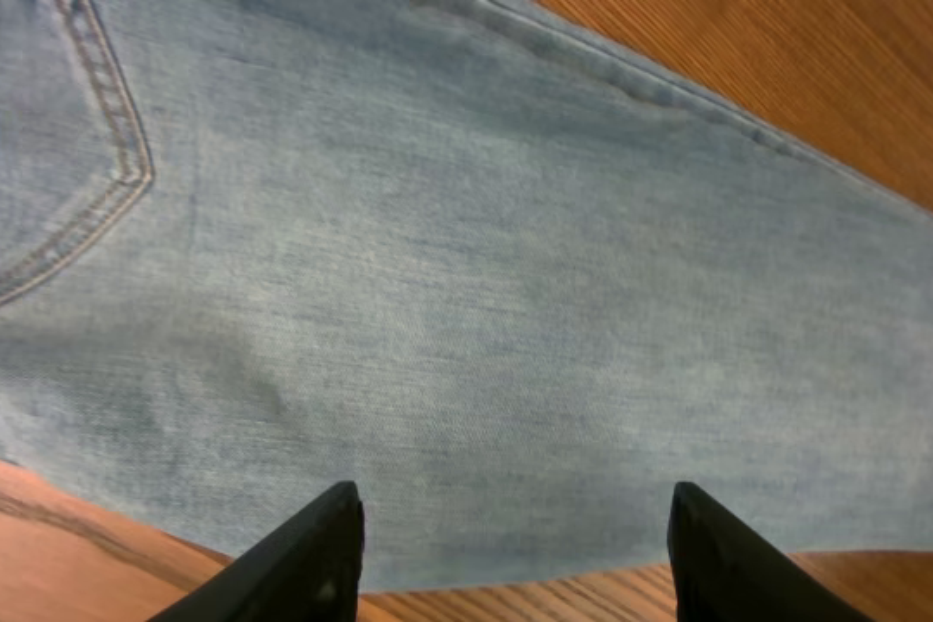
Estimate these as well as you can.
L/R of the back pocket w.r.t. gripper: left
lateral gap from the jaws to the denim: left: 49 mm
range to the back pocket: 189 mm
fingertip advance needed to reach the denim: 139 mm
